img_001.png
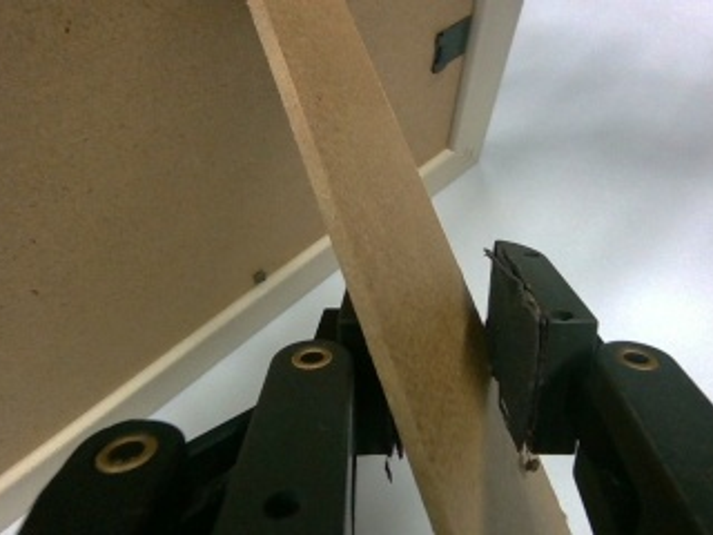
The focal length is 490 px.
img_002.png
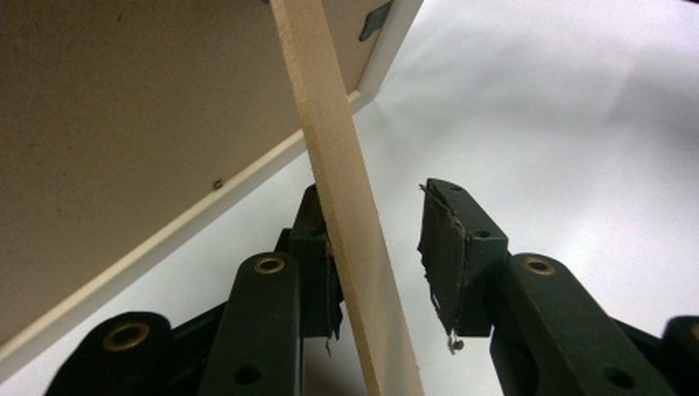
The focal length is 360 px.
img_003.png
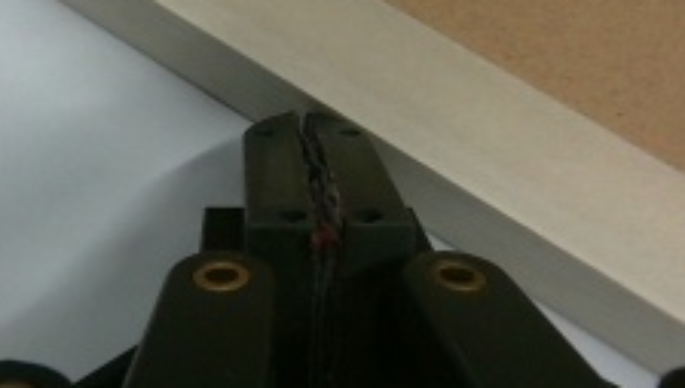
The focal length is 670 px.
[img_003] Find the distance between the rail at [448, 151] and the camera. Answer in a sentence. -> I'd estimate 11 cm.
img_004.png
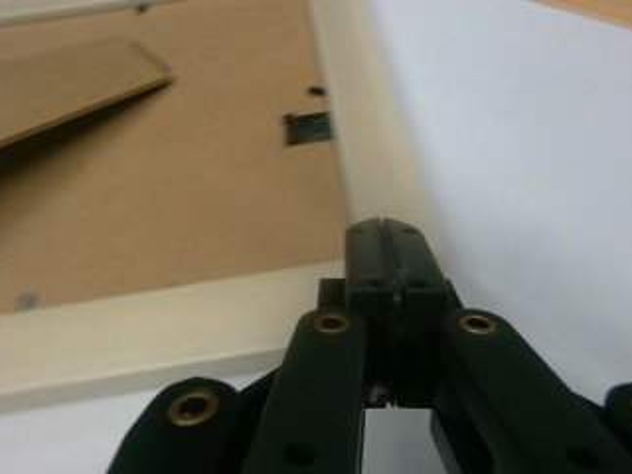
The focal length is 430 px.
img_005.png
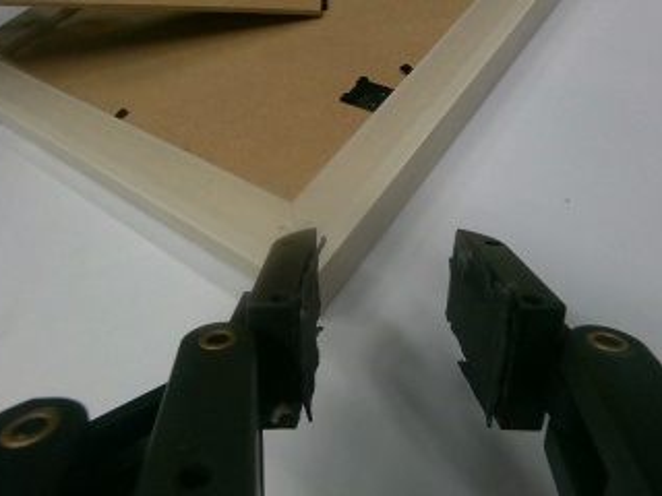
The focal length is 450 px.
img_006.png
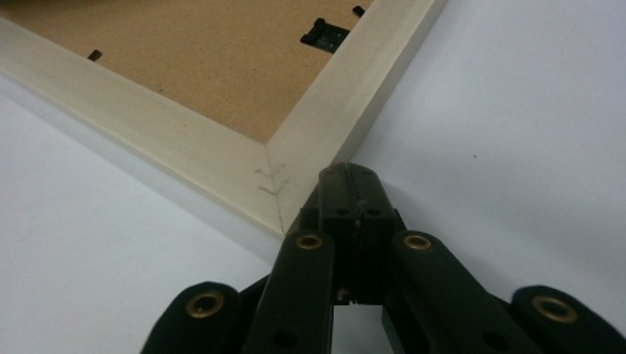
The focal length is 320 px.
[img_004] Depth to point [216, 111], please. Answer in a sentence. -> The depth is 20 cm.
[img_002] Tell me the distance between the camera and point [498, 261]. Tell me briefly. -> Somewhere near 7 cm.
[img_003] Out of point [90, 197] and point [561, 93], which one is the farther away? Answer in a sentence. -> I think point [561, 93].
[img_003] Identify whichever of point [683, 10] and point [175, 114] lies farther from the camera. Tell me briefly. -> Point [683, 10].
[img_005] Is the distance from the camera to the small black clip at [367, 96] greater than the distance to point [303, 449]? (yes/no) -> Yes
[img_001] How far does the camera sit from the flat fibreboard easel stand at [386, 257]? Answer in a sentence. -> It's roughly 8 cm from the lens.
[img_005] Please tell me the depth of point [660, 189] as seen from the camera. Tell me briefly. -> 14 cm from the camera.
